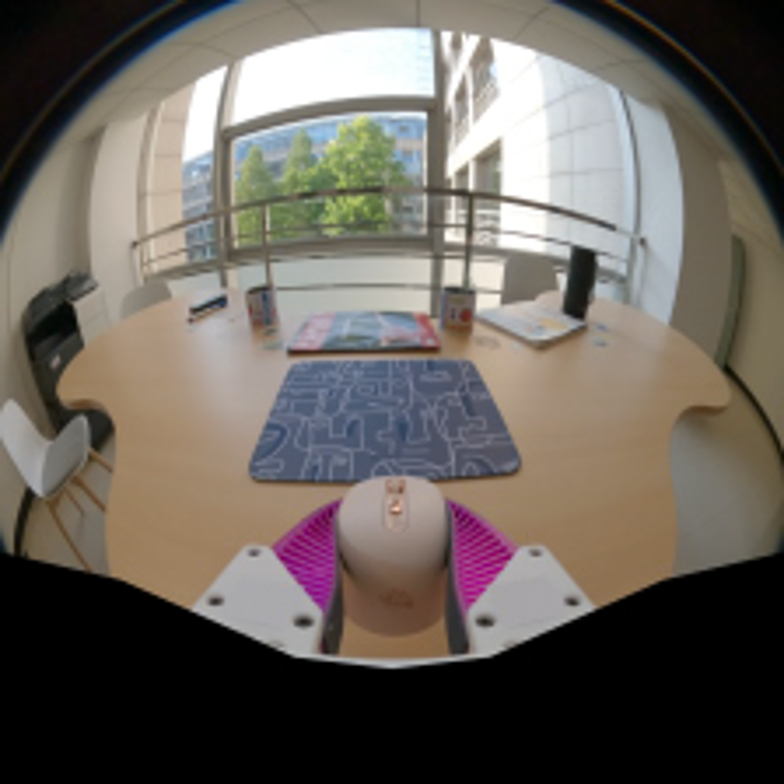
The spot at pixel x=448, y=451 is 0.000 m above the work surface.
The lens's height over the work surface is 0.245 m.
